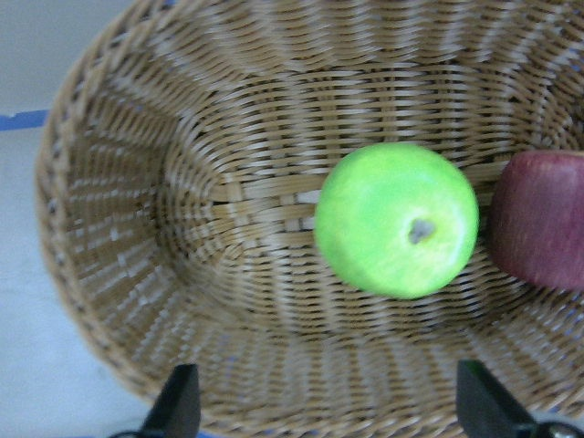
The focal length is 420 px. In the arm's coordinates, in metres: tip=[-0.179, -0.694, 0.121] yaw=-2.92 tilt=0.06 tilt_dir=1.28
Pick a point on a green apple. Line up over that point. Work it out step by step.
Green apple: pixel (396, 221)
Where the gripper would land: (317, 281)
Error right in the image ≈ 0.034 m
Error up in the image ≈ 0.051 m
Image right, in the arm's axes = (cos(yaw), sin(yaw)) = (cos(-2.92), sin(-2.92)) = (-0.976, -0.220)
Image up, in the arm's axes = (-sin(yaw), cos(yaw)) = (0.220, -0.976)
Move = error right · image right + error up · image up = 0.034 · (-0.976, -0.220) + 0.051 · (0.220, -0.976) = (-0.022, -0.057) m
New position = tip + move = (-0.179, -0.694) + (-0.022, -0.057) = (-0.201, -0.751) m
Length of the move = √((-0.022)² + (-0.057)²) = 0.061 m
Lined up to begin with (within 0.02 m)? 0.061 ≥ 0.02, so no
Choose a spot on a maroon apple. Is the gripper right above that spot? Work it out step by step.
Maroon apple: pixel (536, 214)
Where the gripper would land: (317, 281)
Error right in the image ≈ 0.103 m
Error up in the image ≈ 0.049 m
Image right, in the arm's axes = (cos(yaw), sin(yaw)) = (cos(-2.92), sin(-2.92)) = (-0.976, -0.220)
Image up, in the arm's axes = (-sin(yaw), cos(yaw)) = (0.220, -0.976)
Move = error right · image right + error up · image up = 0.103 · (-0.976, -0.220) + 0.049 · (0.220, -0.976) = (-0.090, -0.070) m
New position = tip + move = (-0.179, -0.694) + (-0.090, -0.070) = (-0.269, -0.764) m
Length of the move = √((-0.090)² + (-0.070)²) = 0.114 m
Lined up (within 0.02 m)? 0.114 ≥ 0.02, so no
